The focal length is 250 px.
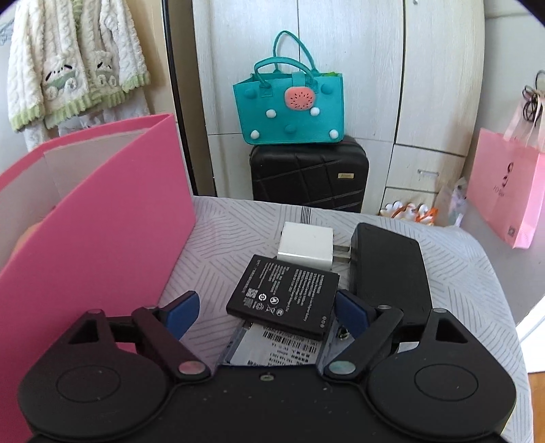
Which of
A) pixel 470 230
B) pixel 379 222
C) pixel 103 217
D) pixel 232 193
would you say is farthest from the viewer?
pixel 232 193

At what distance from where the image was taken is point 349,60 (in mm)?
639

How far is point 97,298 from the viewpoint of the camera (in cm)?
10.7

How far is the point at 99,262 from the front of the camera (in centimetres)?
10.9

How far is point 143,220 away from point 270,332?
10.7 centimetres

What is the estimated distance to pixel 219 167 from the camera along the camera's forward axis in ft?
3.245

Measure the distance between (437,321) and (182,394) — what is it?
0.280 feet

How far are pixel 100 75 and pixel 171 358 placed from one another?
1.008 metres

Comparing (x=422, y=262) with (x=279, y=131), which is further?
(x=279, y=131)

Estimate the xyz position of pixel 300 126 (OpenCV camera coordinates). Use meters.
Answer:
(0.096, -0.316, 0.664)

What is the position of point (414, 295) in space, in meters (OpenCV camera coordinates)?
(0.099, 0.039, 0.147)

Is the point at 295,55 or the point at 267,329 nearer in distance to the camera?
the point at 267,329

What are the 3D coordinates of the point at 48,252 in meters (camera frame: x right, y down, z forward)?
(-0.088, 0.006, 0.074)

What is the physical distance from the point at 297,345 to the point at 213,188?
3.617 feet

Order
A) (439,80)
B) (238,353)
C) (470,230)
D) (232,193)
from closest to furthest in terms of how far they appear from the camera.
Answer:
(238,353), (439,80), (470,230), (232,193)

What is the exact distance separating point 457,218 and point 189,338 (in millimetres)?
1020

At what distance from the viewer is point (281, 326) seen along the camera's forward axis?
14.5cm

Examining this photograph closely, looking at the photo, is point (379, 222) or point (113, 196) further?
point (379, 222)

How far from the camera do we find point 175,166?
188 millimetres

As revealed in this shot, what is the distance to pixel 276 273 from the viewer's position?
0.169 m

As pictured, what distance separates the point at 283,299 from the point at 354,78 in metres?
0.819

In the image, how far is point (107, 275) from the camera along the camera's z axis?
0.115m

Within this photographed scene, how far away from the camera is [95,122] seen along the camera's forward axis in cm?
93.2
